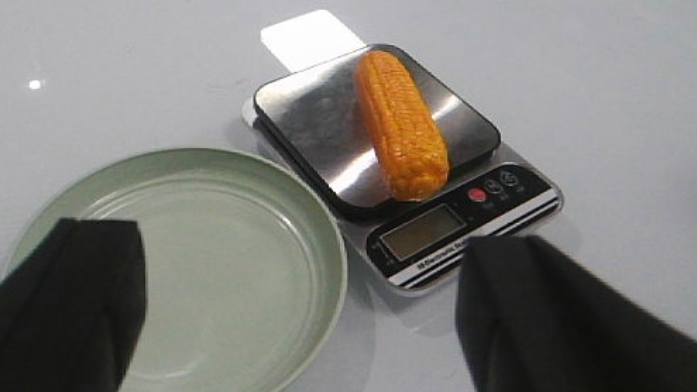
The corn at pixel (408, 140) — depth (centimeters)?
41.6 cm
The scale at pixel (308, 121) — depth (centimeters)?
48.2 cm
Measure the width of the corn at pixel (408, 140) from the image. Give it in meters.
0.040 m
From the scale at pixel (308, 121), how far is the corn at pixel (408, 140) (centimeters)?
9.0 cm
